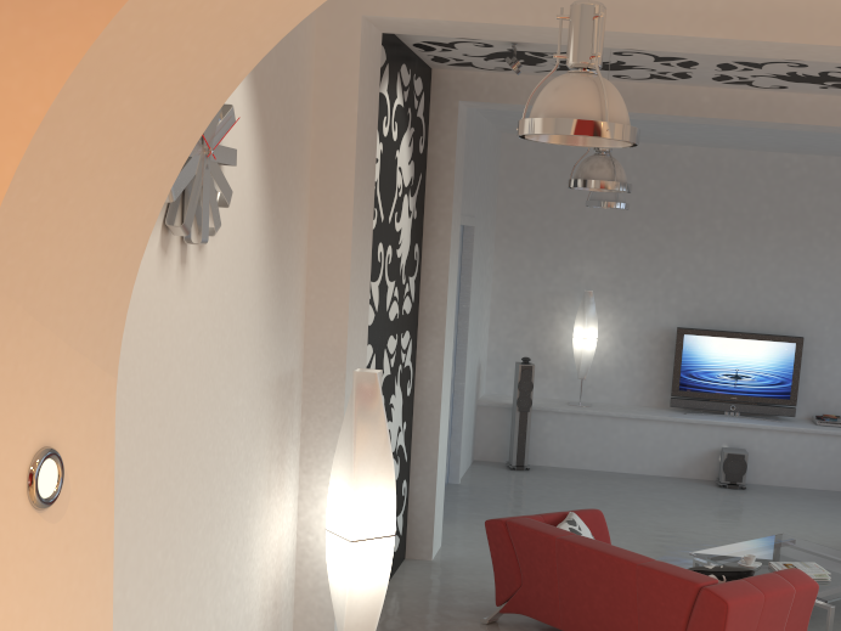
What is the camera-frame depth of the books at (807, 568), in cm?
732.1
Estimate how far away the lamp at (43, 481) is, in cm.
177.1
